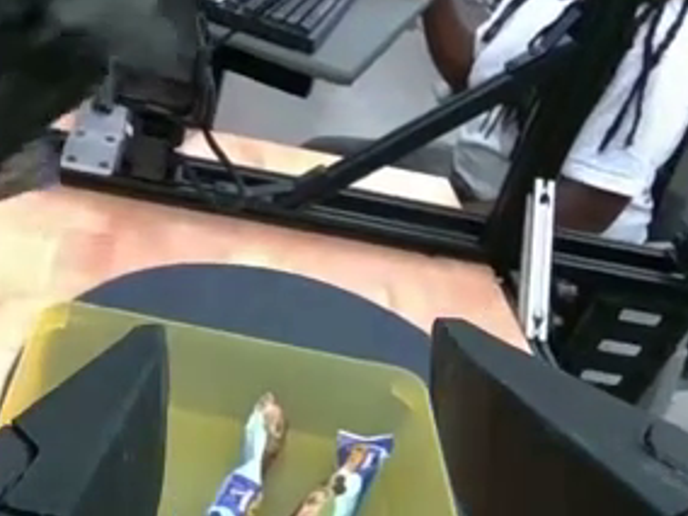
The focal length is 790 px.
### Identify the one closer to the camera: pixel (621, 391) or pixel (558, 451).
The nearer one is pixel (558, 451).

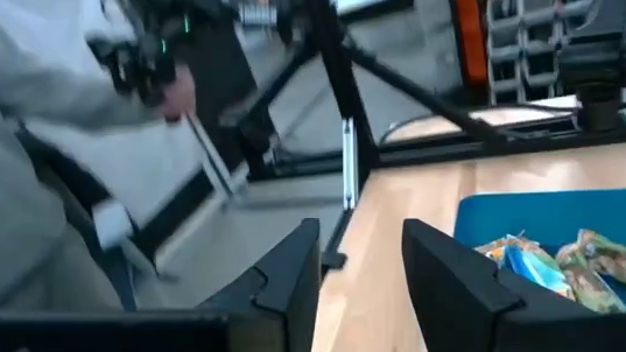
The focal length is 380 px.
### Identify the one closer to the camera: pixel (393, 198) or pixel (514, 252).
The nearer one is pixel (514, 252).

